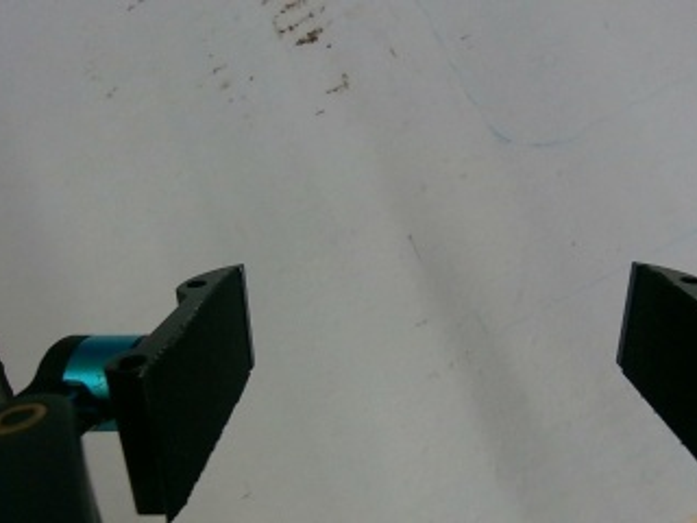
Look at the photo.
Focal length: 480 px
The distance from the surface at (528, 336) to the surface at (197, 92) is 22.4 cm.
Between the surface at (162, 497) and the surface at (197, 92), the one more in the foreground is the surface at (162, 497).
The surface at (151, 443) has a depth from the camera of 6.7 cm.
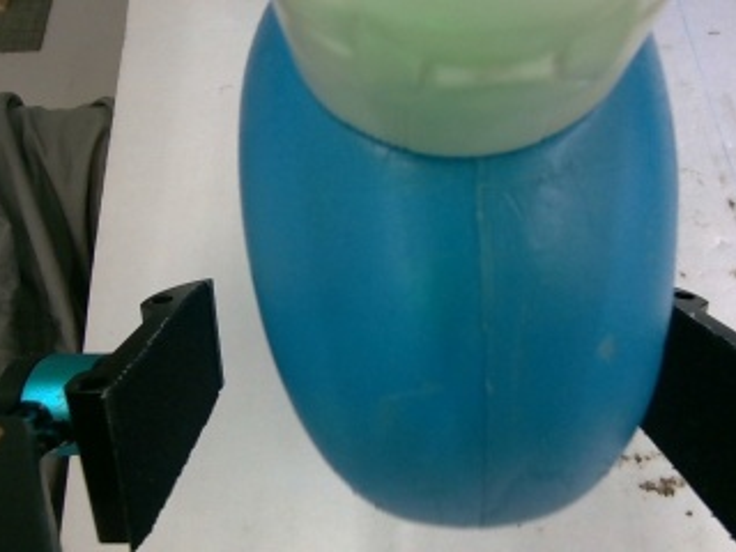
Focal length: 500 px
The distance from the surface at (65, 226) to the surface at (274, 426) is 18.3 cm.
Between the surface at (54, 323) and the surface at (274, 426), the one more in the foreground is the surface at (274, 426).
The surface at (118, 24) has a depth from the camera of 116.6 cm.
